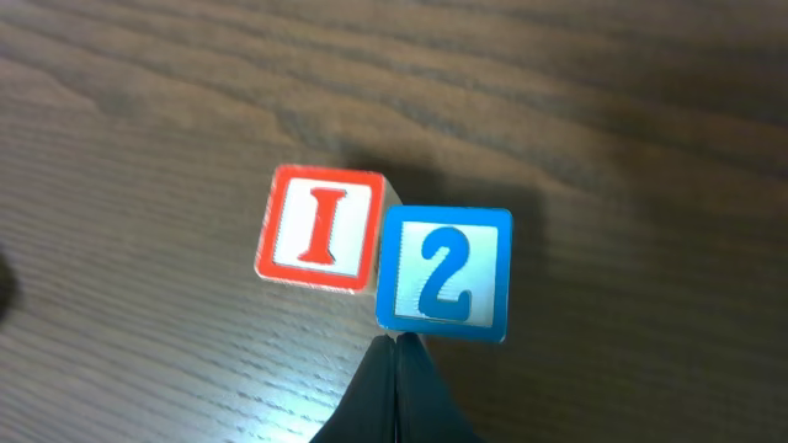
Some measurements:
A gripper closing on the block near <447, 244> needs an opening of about 2.9 cm.
